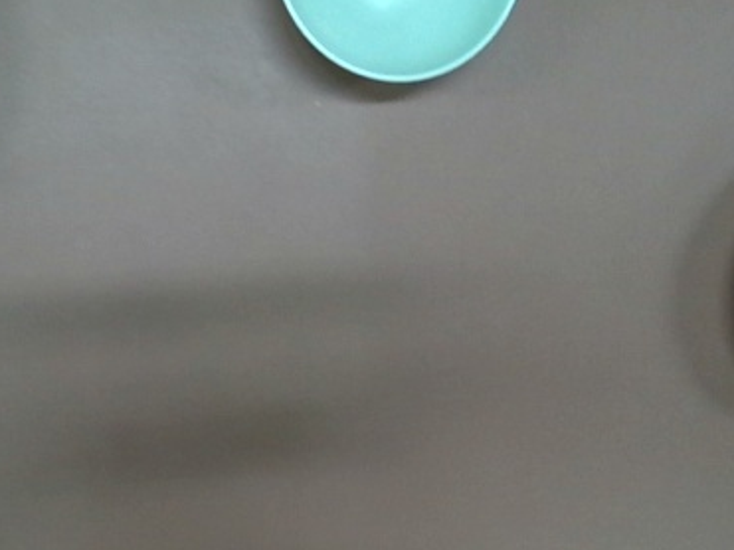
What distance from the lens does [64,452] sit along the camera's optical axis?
45.9 centimetres

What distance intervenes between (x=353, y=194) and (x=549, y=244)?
132 millimetres

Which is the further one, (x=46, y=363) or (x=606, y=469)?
(x=606, y=469)

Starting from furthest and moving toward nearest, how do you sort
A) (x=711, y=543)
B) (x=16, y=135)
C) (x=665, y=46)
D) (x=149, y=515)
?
(x=711, y=543) > (x=665, y=46) > (x=149, y=515) > (x=16, y=135)

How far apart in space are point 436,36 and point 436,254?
0.423 feet

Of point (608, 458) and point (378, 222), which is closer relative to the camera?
point (378, 222)

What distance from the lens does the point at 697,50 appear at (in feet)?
1.693

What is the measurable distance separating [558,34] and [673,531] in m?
0.349

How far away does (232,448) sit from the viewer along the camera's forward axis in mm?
482

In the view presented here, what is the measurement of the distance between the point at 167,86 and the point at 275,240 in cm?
11.1

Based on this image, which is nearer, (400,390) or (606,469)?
(400,390)

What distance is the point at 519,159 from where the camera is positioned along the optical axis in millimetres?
500

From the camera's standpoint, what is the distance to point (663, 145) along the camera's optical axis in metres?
0.520

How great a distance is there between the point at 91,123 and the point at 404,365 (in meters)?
0.244

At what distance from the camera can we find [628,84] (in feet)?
1.671

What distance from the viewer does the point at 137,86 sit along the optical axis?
0.444 m

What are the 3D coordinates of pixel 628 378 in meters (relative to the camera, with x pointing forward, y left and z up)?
(0.536, -0.173, -0.071)

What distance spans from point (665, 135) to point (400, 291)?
195 millimetres

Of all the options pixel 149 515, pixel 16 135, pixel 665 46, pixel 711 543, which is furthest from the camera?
pixel 711 543

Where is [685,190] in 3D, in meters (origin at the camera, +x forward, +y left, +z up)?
(0.527, -0.202, 0.053)

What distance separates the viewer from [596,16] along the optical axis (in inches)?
19.65

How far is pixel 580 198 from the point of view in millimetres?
512

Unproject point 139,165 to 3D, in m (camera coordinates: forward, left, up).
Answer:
(0.450, 0.136, 0.065)
